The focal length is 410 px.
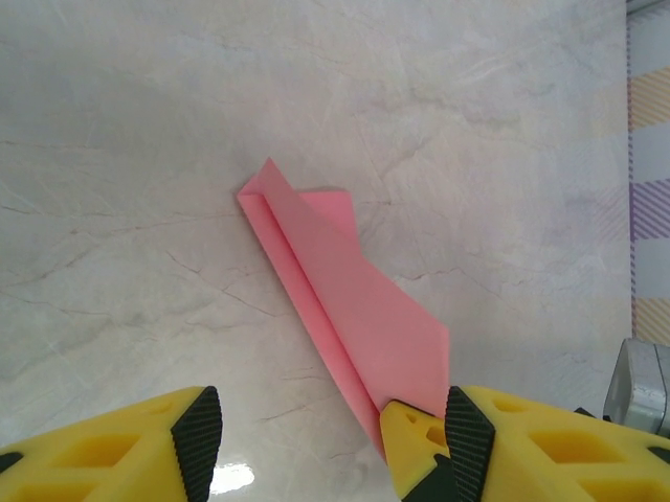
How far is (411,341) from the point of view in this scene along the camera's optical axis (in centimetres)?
18.3

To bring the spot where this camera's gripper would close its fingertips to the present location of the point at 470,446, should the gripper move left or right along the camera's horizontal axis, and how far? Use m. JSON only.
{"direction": "right", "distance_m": 0.026}

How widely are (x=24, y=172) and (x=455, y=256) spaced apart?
0.845 ft

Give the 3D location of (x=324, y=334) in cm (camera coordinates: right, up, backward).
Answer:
(-0.3, -4.2, -21.2)

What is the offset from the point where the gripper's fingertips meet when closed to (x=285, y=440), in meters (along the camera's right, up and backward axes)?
(-0.023, -0.059, -0.111)

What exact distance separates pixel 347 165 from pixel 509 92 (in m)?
0.219

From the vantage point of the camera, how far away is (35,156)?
0.145m

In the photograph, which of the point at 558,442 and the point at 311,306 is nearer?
the point at 558,442

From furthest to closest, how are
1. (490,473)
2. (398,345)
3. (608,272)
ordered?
1. (608,272)
2. (398,345)
3. (490,473)

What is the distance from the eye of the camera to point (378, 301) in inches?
7.22

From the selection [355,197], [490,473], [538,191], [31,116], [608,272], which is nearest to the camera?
[490,473]

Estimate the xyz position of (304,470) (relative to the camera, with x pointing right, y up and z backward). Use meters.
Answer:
(-0.013, -0.112, -0.210)

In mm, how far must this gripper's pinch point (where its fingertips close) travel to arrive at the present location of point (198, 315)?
105

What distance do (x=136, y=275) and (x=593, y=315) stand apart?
0.484 meters

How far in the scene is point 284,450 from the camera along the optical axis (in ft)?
0.667

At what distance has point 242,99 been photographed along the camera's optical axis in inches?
7.82

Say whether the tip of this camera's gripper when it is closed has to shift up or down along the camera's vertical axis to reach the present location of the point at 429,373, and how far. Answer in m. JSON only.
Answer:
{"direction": "down", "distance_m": 0.020}

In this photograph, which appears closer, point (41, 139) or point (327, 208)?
point (41, 139)

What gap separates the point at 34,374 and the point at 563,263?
444mm

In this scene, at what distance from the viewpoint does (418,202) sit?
27.8 centimetres

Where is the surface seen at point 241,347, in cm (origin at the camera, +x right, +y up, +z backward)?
(-4.1, -4.5, -19.2)

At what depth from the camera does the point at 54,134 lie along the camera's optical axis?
0.149 meters

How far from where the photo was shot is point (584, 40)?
0.493 metres

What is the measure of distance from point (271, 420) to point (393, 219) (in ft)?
0.454

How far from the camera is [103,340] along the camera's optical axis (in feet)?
0.511

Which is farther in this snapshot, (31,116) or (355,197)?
(355,197)

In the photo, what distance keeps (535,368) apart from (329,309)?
0.267 m
